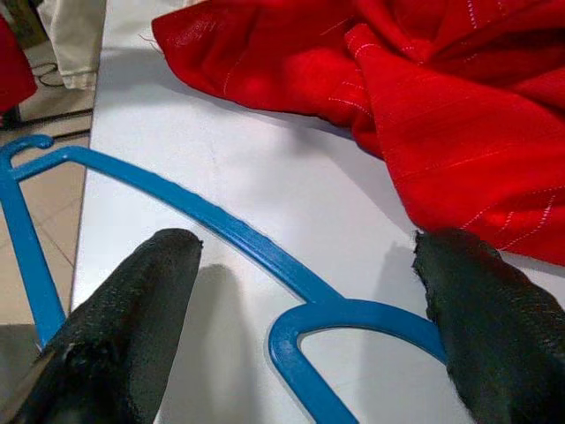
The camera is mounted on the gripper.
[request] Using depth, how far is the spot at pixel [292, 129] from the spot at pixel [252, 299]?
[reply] ~8.3 centimeters
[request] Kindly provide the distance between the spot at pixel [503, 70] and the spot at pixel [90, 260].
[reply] Around 14.9 centimeters, point to point.
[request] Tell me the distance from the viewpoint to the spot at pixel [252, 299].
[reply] Estimated at 10.6 centimeters.
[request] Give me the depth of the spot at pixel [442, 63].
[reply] 11.9 centimeters or so.
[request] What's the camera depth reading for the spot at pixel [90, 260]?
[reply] I'd estimate 11.9 centimeters.
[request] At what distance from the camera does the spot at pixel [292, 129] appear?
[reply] Its depth is about 15.8 centimeters.
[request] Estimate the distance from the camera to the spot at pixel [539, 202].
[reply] It's roughly 9.5 centimeters from the lens.
